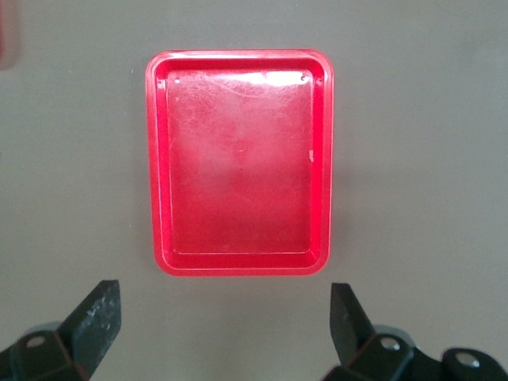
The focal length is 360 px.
I'm curious how wide the tray is. Give it in centimetres. Round it. Answer: 27 centimetres.
So how far away from us is the tray in this picture in centimetres? Round it. Answer: 55 centimetres.
